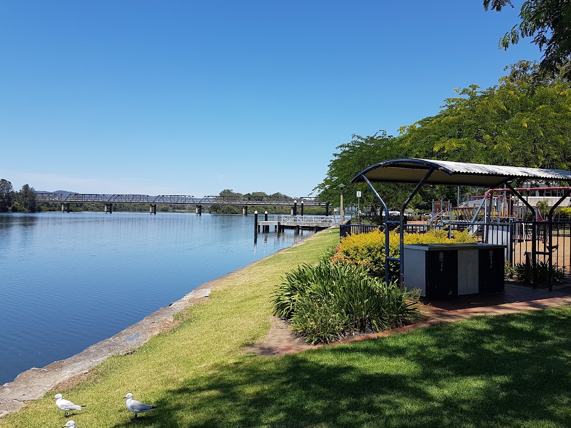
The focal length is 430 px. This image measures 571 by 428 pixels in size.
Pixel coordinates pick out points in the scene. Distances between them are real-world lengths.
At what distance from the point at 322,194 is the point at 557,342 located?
45083mm

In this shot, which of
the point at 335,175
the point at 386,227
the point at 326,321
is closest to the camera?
the point at 326,321

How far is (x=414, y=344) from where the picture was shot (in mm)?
6769

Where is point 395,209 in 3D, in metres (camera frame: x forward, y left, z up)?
(49.34, -12.64, 0.56)

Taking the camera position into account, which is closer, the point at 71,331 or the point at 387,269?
the point at 387,269

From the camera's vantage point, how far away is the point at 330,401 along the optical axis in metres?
5.09

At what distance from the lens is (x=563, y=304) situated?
28.0ft

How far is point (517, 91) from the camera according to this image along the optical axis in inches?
1237

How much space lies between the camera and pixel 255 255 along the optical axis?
37.6m

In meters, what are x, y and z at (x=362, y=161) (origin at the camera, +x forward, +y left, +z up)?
(37.30, -6.66, 4.57)

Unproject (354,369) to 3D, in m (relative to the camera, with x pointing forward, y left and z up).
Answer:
(6.01, -0.97, -2.17)

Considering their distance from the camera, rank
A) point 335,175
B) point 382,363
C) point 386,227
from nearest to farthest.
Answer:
point 382,363 → point 386,227 → point 335,175

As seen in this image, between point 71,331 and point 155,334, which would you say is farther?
point 71,331

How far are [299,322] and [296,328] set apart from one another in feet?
0.42

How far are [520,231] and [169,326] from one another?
16.5 metres

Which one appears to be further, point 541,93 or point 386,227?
point 541,93

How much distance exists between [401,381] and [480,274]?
5.53 m

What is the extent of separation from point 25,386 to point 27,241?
148 ft

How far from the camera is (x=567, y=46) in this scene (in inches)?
350

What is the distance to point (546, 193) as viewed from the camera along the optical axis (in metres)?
43.6

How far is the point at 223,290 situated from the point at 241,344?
7.47m

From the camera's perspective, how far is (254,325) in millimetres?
9411

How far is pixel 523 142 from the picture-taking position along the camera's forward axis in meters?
26.3
